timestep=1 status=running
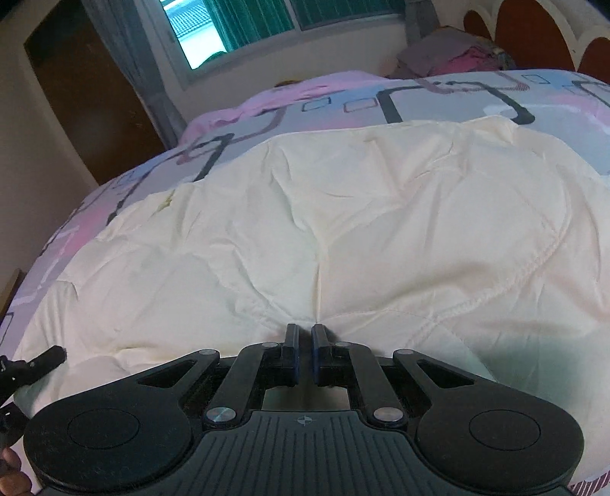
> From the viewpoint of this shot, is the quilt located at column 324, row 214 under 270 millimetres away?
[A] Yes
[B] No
[A] Yes
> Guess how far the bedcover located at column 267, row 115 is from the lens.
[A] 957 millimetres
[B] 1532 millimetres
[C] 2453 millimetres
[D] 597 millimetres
[D] 597 millimetres
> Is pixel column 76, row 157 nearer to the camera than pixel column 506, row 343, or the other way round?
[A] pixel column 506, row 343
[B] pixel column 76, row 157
[A] pixel column 506, row 343
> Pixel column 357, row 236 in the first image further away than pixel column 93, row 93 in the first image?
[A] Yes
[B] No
[B] No
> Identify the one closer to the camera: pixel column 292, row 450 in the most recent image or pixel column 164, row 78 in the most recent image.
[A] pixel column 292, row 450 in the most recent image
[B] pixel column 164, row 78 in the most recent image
[A] pixel column 292, row 450 in the most recent image
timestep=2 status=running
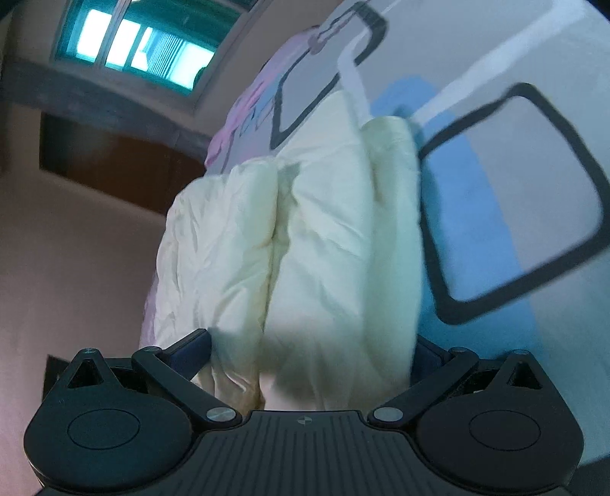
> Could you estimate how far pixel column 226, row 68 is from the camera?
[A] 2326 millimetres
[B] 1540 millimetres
[B] 1540 millimetres
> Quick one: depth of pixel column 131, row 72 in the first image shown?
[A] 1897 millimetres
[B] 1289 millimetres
[B] 1289 millimetres
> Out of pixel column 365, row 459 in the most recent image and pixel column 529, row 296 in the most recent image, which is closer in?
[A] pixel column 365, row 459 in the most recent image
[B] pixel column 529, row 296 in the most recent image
[A] pixel column 365, row 459 in the most recent image
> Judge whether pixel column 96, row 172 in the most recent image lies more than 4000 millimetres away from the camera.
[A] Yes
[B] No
[B] No
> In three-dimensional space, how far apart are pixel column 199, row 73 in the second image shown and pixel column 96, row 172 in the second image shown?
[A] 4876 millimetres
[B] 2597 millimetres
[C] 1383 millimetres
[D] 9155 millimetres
[C] 1383 millimetres
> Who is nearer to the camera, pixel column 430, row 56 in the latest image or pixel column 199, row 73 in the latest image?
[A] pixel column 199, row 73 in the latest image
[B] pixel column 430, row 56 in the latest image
[B] pixel column 430, row 56 in the latest image
